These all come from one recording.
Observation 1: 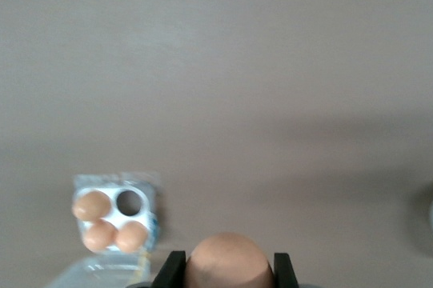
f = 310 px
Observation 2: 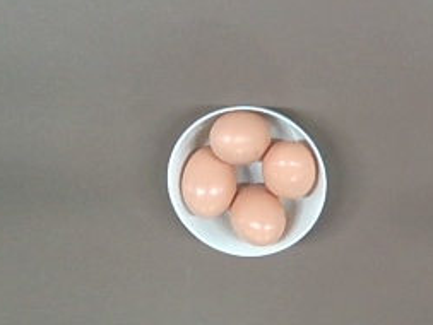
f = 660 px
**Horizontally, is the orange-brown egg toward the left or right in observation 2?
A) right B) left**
A

